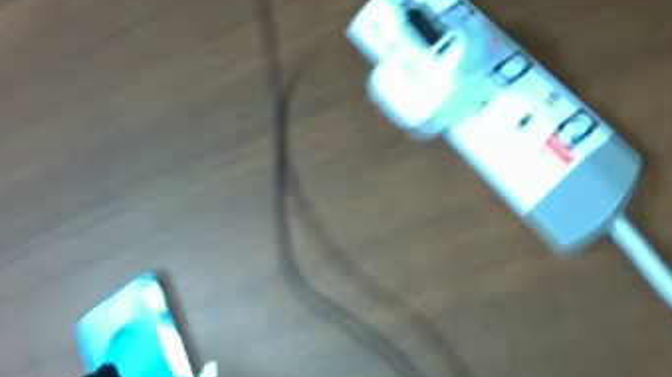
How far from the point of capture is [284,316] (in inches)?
16.61

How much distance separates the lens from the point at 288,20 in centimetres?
48.3

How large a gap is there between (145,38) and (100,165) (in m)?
0.11

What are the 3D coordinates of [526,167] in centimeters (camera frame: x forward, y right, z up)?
(34.8, 10.7, 1.2)

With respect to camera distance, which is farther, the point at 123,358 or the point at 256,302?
the point at 123,358

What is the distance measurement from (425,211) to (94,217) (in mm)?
264

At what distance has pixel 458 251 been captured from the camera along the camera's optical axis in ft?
1.25

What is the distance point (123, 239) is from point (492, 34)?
303mm

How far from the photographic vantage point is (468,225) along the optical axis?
1.250 ft

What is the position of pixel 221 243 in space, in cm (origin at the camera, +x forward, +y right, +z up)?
(45.9, -7.6, -3.7)

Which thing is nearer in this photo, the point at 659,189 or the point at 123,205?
the point at 659,189

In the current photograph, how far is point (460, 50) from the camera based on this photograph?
13.65 inches

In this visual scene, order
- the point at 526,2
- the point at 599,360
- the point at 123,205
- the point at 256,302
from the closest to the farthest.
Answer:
the point at 599,360 < the point at 526,2 < the point at 256,302 < the point at 123,205

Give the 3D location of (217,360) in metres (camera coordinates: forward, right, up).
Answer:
(0.437, -0.074, -0.111)

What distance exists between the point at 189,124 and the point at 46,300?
169mm

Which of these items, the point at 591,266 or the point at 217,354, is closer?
the point at 591,266

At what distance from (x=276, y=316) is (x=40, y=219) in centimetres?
23.0

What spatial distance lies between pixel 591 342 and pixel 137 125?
0.37 metres

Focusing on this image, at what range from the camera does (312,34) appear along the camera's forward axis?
470mm

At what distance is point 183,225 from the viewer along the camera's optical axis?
47.7 cm

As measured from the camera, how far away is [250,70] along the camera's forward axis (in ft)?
1.60

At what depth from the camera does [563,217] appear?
0.33 m

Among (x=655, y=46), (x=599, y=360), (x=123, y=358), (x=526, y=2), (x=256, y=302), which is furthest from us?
(x=123, y=358)
